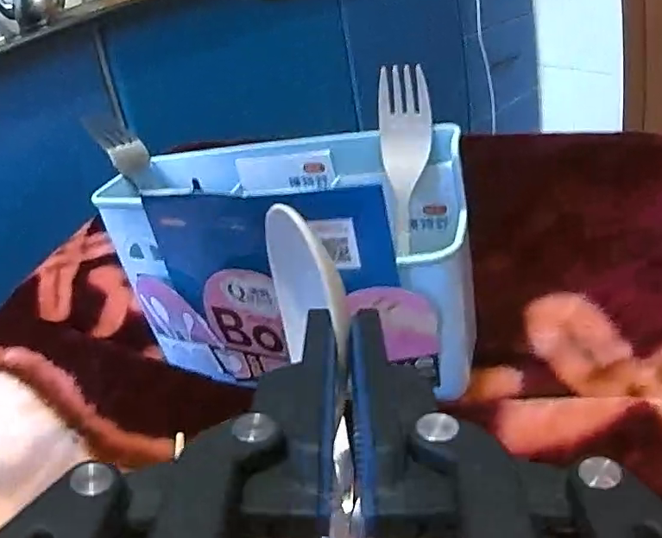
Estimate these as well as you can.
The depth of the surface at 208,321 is 27 cm.
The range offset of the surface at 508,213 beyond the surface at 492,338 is 8 cm.
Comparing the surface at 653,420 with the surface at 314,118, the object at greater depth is the surface at 314,118.
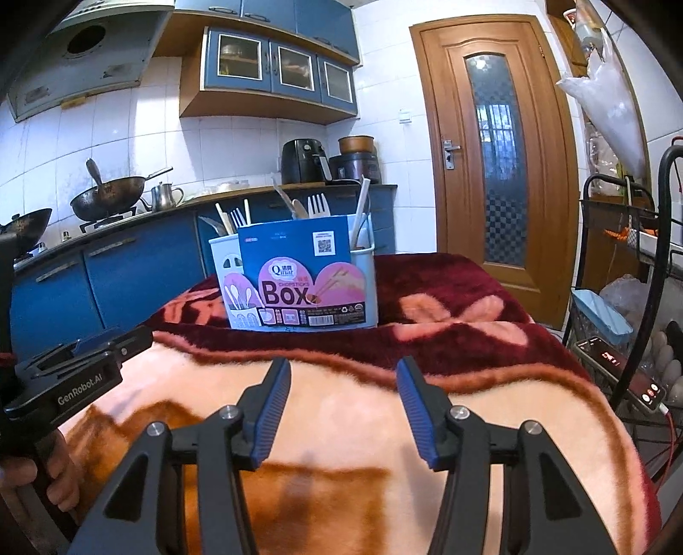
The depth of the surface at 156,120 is 81 cm.
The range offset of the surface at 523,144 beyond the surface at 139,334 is 82 cm.
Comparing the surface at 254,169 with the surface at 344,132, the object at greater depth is the surface at 344,132.
